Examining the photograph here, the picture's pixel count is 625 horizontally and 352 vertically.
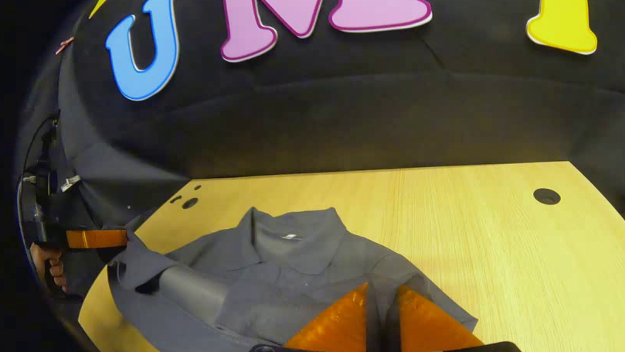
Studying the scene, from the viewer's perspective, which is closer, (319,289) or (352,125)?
(319,289)

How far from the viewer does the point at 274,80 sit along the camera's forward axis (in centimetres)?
41.8

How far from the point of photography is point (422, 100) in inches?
14.51

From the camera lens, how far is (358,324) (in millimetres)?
94

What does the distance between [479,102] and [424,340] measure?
0.413 m

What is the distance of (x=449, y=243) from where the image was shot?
292 millimetres

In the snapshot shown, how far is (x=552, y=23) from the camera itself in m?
0.169

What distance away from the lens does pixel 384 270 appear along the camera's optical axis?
0.916 feet

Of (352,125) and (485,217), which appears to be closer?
(485,217)

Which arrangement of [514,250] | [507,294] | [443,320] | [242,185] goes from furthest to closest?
1. [242,185]
2. [514,250]
3. [507,294]
4. [443,320]

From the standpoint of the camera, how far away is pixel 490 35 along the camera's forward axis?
244 millimetres

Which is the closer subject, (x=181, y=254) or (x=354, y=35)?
(x=354, y=35)

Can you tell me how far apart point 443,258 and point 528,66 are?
1.222 feet

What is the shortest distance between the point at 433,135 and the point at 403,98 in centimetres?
10.3

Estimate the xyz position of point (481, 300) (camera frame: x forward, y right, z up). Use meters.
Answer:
(0.197, 0.178, -0.162)

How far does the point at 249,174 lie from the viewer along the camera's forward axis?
25.41 inches

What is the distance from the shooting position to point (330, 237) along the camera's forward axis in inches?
14.68

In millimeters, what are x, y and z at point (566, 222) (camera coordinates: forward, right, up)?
(221, 376, -82)

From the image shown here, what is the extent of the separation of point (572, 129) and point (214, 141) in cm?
80.9

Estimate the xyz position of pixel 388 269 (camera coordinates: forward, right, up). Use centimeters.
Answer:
(27.6, 8.9, -13.2)

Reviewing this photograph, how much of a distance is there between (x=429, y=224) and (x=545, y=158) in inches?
13.35

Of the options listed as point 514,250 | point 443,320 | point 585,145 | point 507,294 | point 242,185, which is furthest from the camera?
point 242,185

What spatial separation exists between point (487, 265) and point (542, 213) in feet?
0.512
